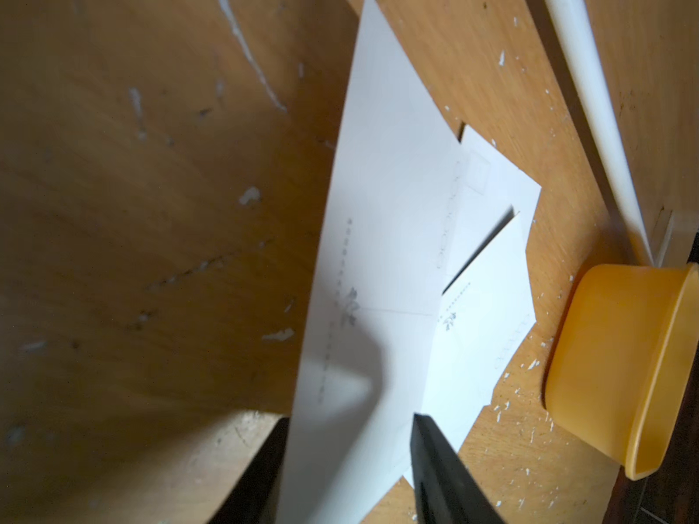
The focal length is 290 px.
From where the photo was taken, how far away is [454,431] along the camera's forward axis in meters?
0.180

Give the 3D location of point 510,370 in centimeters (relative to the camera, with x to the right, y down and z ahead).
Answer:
(11.7, 7.4, 21.3)

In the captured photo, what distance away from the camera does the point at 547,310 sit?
234mm

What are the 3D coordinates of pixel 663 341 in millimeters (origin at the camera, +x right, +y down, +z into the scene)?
(216, 51, 200)

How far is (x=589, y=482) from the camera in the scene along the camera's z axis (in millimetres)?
427

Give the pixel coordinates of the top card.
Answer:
(374,271)

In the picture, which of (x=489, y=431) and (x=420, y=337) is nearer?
(x=420, y=337)

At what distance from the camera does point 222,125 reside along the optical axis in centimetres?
8.2

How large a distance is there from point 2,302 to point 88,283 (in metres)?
0.014

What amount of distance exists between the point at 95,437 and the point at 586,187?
1.049 ft

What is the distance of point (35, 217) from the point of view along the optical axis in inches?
2.53

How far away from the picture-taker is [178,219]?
80mm

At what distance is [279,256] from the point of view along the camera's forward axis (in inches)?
3.85

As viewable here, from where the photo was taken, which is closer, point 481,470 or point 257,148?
point 257,148

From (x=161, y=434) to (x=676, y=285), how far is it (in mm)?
313

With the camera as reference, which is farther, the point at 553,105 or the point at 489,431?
the point at 489,431

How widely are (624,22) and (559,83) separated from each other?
0.116 m

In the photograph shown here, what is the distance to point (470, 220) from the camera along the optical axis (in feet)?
0.503
